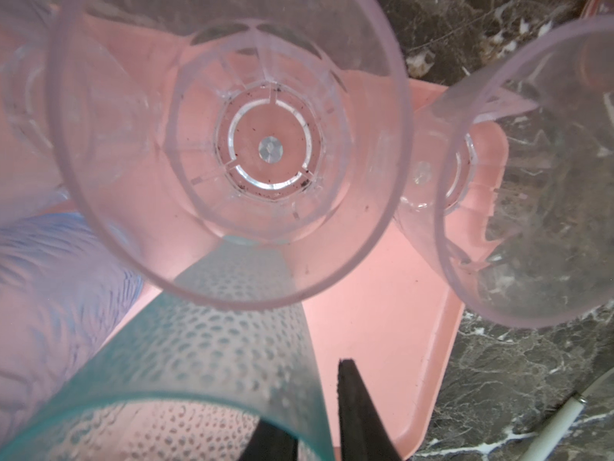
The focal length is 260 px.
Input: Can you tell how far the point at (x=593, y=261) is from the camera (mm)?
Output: Depth: 89 mm.
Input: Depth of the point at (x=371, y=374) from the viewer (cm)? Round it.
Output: Around 20 cm.
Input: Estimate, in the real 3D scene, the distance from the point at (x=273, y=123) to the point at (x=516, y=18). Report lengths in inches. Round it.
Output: I'd say 6 in.
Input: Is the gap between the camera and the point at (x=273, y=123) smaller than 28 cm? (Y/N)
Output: Y
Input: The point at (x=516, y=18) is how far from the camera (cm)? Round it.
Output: 14 cm, roughly.
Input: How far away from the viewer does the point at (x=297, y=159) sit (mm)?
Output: Depth: 150 mm.
